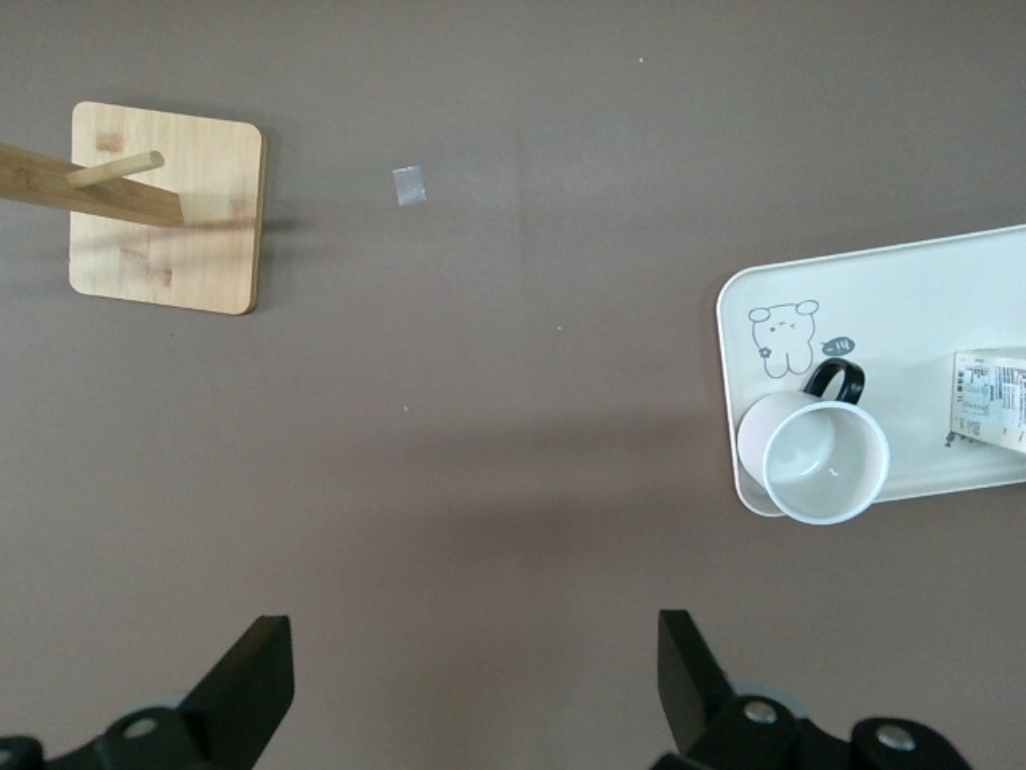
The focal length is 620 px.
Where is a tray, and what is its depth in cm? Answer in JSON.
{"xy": [895, 308], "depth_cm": 52.6}
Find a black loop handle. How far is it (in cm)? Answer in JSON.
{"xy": [831, 368], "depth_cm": 51.0}
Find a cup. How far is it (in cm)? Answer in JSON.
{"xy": [813, 449], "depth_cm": 54.5}
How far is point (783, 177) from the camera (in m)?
0.514
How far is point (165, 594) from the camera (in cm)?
58.7
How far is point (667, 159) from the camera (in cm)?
51.5
